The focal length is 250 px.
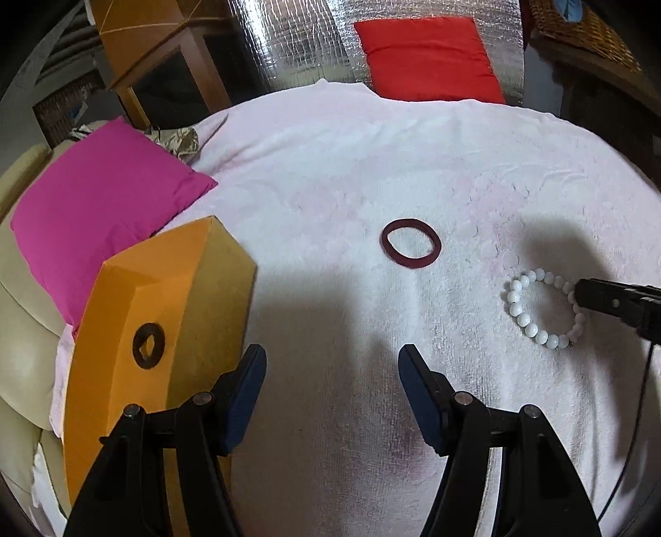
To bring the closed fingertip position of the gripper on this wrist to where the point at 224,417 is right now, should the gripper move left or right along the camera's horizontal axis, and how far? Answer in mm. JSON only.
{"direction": "left", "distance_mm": 34}

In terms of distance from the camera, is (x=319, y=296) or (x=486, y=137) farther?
(x=486, y=137)

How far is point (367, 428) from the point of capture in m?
0.13

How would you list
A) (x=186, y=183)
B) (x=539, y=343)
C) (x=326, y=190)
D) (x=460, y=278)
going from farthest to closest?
1. (x=186, y=183)
2. (x=326, y=190)
3. (x=460, y=278)
4. (x=539, y=343)

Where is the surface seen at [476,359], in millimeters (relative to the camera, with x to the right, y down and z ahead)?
(89, 46, 131)

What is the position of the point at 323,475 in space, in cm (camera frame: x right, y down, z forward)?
(-0.4, 10.9, 11.4)

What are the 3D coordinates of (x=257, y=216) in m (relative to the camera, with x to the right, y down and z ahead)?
(-0.083, -0.077, 0.275)

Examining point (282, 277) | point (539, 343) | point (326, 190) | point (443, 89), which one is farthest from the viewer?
point (443, 89)

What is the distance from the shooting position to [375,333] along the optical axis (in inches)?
6.32

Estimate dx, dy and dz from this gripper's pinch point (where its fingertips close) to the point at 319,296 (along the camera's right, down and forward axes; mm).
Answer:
(-8, -25, 58)

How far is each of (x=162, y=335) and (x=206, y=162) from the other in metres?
0.43

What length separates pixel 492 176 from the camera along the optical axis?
219mm

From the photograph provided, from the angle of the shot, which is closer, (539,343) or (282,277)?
(539,343)

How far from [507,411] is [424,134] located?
0.38 meters

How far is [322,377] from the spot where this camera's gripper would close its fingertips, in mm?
32

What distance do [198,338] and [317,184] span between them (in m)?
0.23

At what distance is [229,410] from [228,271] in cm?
11.4

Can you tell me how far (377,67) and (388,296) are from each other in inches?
28.47

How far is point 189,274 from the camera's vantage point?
229 millimetres

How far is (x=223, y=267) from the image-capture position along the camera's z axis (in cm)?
16.1

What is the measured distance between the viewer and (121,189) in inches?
11.66

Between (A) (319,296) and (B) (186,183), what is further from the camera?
(B) (186,183)

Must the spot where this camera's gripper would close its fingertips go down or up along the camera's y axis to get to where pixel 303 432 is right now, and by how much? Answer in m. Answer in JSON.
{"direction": "down", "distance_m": 0.054}

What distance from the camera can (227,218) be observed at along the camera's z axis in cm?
29.4

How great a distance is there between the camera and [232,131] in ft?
1.45

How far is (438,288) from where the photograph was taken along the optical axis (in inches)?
6.60

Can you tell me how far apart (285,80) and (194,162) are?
560mm
